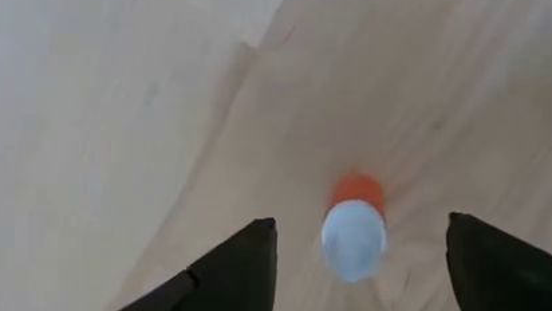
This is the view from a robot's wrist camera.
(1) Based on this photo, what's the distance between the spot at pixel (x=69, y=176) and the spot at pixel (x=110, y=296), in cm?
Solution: About 4.8 centimetres.
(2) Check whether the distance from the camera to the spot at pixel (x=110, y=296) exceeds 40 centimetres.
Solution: No.
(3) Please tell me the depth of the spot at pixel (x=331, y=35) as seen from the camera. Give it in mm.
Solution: About 132 millimetres.
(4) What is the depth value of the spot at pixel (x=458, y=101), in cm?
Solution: About 12.9 centimetres.
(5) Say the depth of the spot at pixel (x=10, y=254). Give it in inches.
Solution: About 6.7 inches.
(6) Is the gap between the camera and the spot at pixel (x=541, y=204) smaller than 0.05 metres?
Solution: No.
